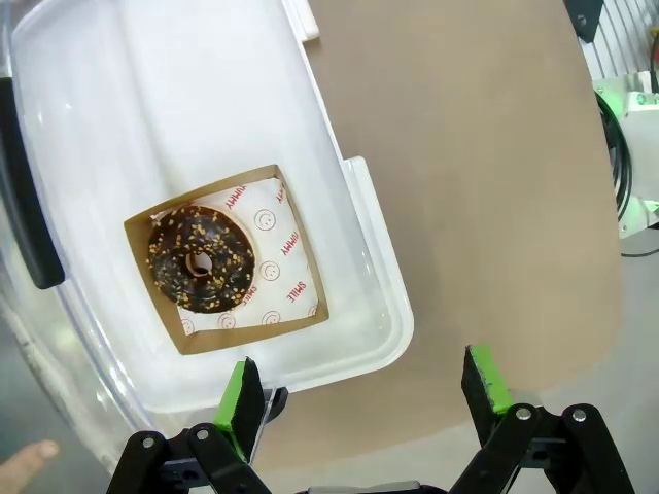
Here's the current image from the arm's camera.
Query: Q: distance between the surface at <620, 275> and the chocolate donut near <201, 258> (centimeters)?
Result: 42.8 cm
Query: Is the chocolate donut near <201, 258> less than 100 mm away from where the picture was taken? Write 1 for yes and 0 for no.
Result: 0
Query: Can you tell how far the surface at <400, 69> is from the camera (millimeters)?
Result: 277 mm
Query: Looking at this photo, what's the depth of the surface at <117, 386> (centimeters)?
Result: 34.2 cm
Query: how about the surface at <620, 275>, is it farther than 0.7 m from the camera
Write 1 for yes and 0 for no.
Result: 0
